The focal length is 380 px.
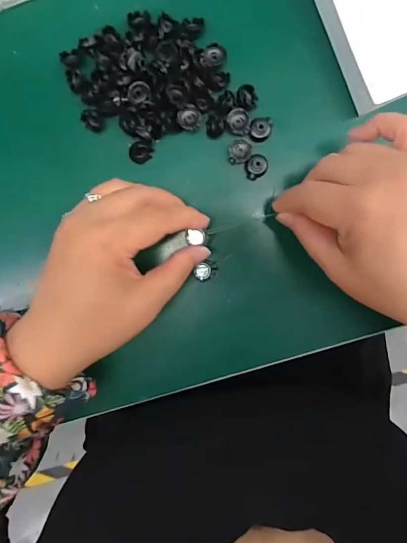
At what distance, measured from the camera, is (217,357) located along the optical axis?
0.315 meters

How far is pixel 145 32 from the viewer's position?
0.256m

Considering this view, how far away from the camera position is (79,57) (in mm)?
265

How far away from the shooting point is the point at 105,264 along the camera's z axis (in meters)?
0.199

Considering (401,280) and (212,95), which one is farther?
(212,95)

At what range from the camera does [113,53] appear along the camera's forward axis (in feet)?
0.879

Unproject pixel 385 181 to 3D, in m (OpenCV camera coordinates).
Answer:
(0.090, -0.044, 0.187)

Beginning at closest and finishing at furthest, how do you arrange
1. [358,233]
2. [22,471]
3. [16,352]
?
1. [358,233]
2. [16,352]
3. [22,471]

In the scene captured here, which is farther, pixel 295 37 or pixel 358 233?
pixel 295 37

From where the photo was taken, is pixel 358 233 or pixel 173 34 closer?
pixel 358 233

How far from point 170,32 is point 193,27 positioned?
17 mm

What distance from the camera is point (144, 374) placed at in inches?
11.69

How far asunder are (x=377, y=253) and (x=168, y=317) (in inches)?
6.65

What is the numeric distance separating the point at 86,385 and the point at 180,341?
3.36 inches

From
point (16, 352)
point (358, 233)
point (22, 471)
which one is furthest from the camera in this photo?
point (22, 471)

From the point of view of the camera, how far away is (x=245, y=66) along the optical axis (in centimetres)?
27.5

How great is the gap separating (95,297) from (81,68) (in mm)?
169

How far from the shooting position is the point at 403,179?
0.605 feet

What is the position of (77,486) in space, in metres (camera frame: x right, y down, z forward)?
(-0.086, 0.147, 0.260)

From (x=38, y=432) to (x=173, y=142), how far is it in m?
0.215

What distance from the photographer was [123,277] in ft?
0.690

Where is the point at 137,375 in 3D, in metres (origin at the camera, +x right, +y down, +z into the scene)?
(-0.051, 0.081, 0.295)

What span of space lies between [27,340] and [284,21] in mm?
269
